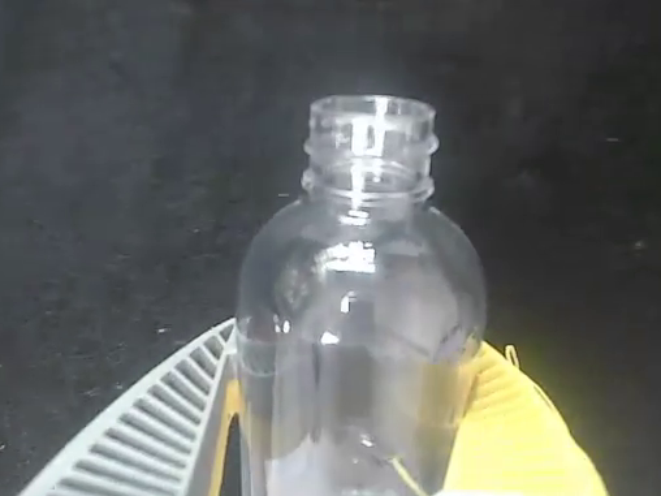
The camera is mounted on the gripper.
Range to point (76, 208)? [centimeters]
Maybe 13.1 centimeters.
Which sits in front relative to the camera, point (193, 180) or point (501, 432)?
Point (501, 432), I think.
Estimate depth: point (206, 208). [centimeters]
Roughly 13.0 centimeters.
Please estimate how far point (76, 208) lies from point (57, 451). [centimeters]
About 7.1 centimeters, straight-line.
